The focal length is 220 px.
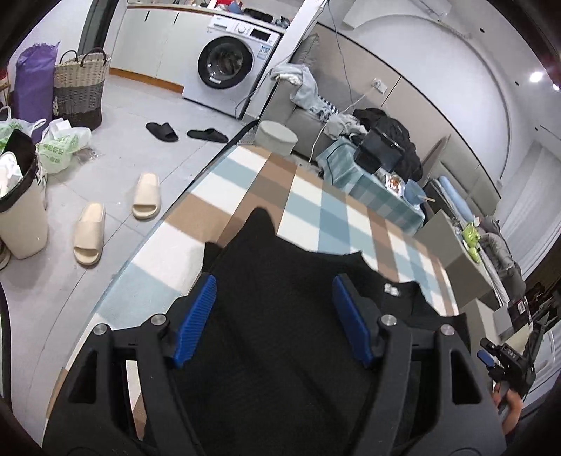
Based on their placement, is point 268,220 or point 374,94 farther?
point 374,94

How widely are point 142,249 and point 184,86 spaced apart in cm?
233.8

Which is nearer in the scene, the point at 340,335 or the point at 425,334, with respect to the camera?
the point at 425,334

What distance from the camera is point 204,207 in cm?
30.7

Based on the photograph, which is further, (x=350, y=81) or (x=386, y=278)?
(x=350, y=81)

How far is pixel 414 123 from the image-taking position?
225.0 centimetres

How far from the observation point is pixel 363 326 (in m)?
0.069

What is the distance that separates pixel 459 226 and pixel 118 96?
120.50 inches

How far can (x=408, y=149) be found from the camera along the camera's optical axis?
1.708 meters

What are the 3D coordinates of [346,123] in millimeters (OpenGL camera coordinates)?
(607, 800, -1588)

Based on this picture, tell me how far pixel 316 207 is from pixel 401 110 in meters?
2.747

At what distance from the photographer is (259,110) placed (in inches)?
75.49

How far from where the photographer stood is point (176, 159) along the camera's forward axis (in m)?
1.215

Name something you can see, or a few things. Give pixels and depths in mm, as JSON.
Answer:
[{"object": "checked cloth", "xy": [315, 203], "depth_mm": 442}]

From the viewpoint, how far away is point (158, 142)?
1245 millimetres

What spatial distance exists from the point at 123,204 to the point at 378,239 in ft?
3.346

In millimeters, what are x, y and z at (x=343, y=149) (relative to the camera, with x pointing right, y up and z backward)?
(498, 504, -1427)

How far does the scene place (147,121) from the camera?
4.463 feet
